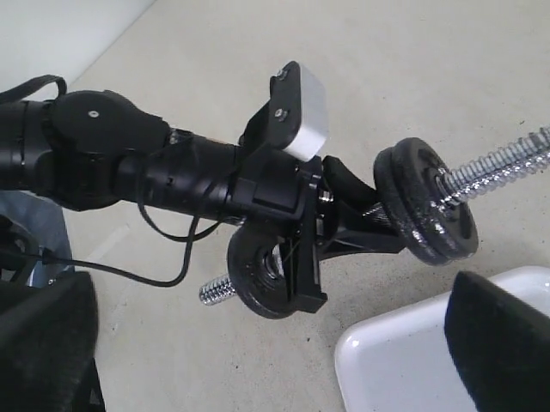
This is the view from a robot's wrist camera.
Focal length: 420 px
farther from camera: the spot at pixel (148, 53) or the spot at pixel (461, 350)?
spot at pixel (148, 53)
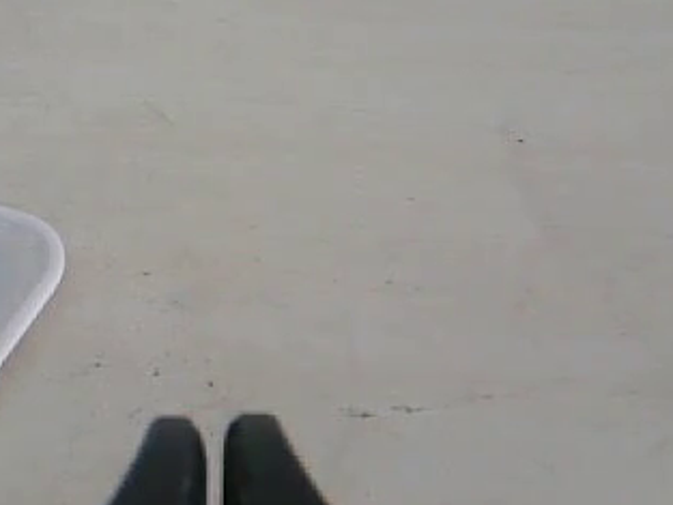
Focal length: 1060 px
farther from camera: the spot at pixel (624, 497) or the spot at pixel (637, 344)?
spot at pixel (637, 344)
